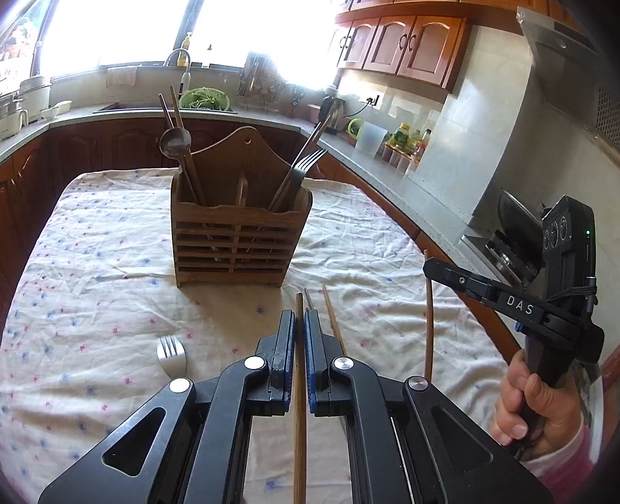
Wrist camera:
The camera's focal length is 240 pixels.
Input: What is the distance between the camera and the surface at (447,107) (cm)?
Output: The camera sees the surface at (447,107) at a depth of 76.2 cm.
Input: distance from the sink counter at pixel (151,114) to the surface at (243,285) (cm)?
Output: The vector from the sink counter at pixel (151,114) to the surface at (243,285) has a length of 107.7 cm.
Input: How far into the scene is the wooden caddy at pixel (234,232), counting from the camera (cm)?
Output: Along the camera's viewing axis, the wooden caddy at pixel (234,232) is 24.3 cm out.
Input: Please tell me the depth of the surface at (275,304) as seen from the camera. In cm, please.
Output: From the look of it, the surface at (275,304) is 29.6 cm from the camera.
